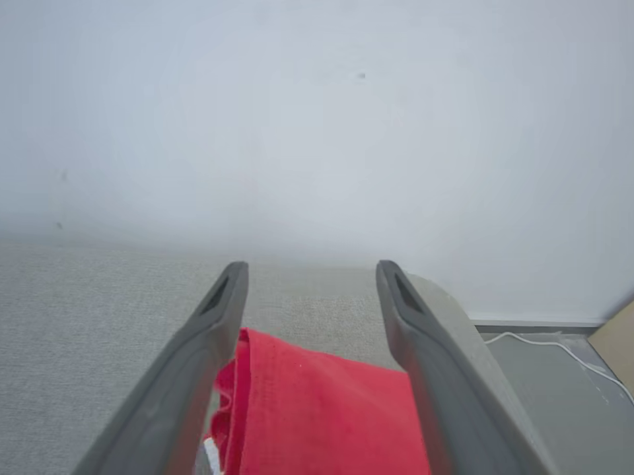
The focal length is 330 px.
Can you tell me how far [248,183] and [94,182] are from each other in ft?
0.676

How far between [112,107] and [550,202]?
2.253ft

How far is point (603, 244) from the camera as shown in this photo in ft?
2.153

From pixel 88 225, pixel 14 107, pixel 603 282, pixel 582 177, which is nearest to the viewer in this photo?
pixel 14 107

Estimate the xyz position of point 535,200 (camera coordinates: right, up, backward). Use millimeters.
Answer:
(382, 65, -554)

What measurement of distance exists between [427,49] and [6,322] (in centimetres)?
50.0

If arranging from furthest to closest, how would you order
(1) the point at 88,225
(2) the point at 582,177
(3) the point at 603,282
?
(3) the point at 603,282 > (2) the point at 582,177 > (1) the point at 88,225

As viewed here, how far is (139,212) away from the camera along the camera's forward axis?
47.6 cm

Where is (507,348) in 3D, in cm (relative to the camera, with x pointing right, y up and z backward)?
(48.0, -27.9, -80.3)

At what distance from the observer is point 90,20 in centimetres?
32.6

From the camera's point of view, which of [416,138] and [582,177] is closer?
[416,138]

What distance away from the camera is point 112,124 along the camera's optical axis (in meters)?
0.394

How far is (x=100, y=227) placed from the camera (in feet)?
1.587

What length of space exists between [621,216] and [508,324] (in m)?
0.349

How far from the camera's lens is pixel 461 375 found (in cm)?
6.3

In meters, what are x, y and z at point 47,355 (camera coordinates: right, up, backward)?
(-0.204, -0.090, -0.242)

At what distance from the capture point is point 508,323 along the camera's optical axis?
0.805m

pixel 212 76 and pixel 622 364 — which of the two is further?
pixel 622 364

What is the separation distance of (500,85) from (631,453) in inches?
31.86

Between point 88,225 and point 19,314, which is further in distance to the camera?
point 88,225

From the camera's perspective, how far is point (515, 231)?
59.8 centimetres

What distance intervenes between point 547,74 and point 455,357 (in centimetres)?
50.8

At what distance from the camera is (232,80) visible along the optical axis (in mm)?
380
